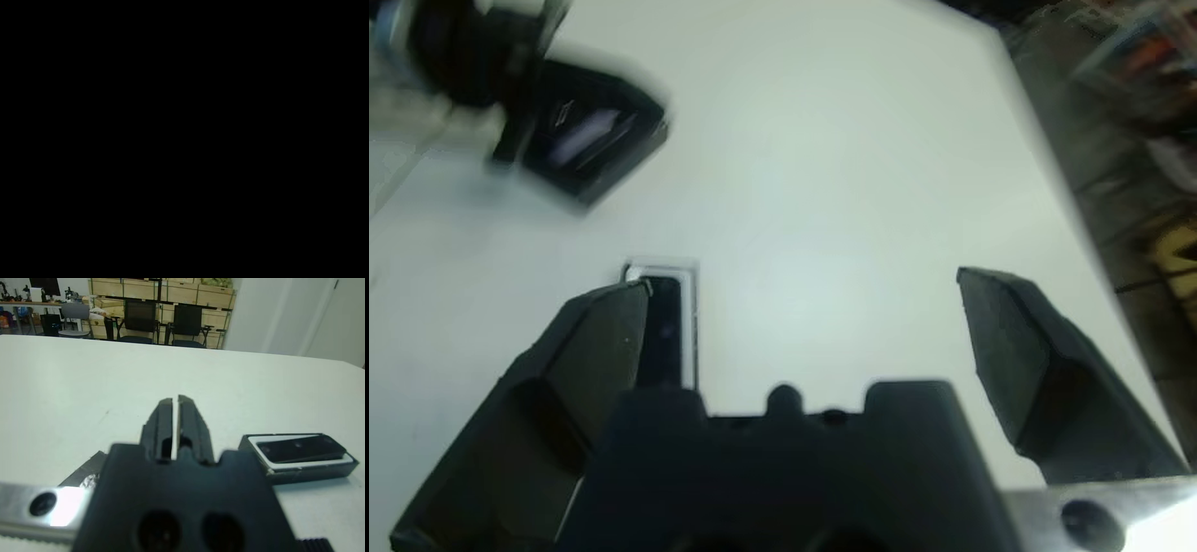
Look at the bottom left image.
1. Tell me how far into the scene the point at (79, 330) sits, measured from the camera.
The camera is 243.4 centimetres from the point at (79, 330).
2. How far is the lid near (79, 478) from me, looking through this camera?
Roughly 11.8 centimetres.
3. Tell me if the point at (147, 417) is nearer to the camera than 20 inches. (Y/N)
Y
